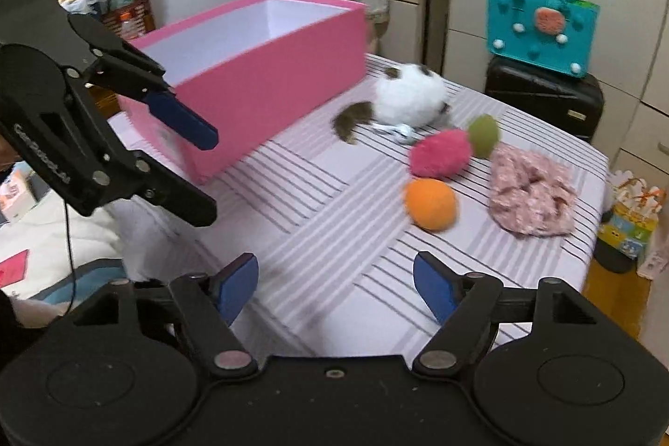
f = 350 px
### Compare the teal bag located at (543, 27) and the orange ball located at (428, 200). Which is longer in real life?
teal bag

### Toward which side of the frame must the pink box located at (255, 63) be moved to get to the orange ball located at (428, 200)? Say left or right.
right

### Direction check: does moving the teal bag located at (543, 27) to the pink box located at (255, 63) mean going left or right in the image?
left

### Is the green ball located at (483, 130) on the right-hand or left-hand side of the pink box located at (255, 63) in this picture?
right

### The teal bag located at (543, 27) is the goal; which way does the orange ball located at (428, 200) move relative to the camera: farther or closer?
farther

### Down or up in the picture: which way must the green ball located at (483, 130) go to end up at the pink box located at (255, 63)?
up

### Does sliding the pink box located at (255, 63) across to the teal bag located at (543, 27) bring it closer to the camera or take it farther from the camera?
farther

